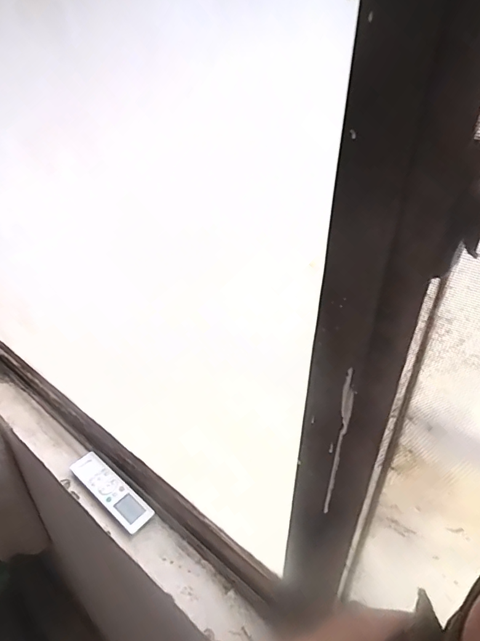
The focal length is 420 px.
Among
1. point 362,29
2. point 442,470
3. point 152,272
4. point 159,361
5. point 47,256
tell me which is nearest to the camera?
point 362,29

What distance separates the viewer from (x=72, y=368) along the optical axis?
1557 millimetres

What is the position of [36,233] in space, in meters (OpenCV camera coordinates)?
(-0.571, -0.244, 1.168)

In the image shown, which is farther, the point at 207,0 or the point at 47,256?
the point at 47,256

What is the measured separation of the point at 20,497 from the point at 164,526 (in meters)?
0.533

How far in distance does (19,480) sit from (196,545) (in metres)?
0.560

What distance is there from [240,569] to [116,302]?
3.763 feet

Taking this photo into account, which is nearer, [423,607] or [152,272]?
[423,607]

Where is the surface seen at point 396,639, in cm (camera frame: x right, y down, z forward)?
(11.2, 22.8, 29.7)

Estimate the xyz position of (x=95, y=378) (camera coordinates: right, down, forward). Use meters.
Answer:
(-0.563, 0.223, 1.616)

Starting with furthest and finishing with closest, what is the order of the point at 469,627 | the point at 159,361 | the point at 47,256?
1. the point at 159,361
2. the point at 47,256
3. the point at 469,627

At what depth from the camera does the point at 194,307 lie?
165.7 cm

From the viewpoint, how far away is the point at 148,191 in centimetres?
116.9

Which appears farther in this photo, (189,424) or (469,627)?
(189,424)

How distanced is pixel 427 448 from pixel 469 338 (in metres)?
0.147

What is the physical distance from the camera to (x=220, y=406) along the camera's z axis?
1.611 meters

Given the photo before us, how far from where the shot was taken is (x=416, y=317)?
26.1cm

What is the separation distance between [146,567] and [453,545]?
1.580 feet

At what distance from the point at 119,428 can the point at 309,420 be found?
1524 millimetres

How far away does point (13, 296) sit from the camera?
50.54 inches

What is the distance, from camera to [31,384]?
93.9cm

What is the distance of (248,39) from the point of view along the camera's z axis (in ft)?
1.483

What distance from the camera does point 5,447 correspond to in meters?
0.928
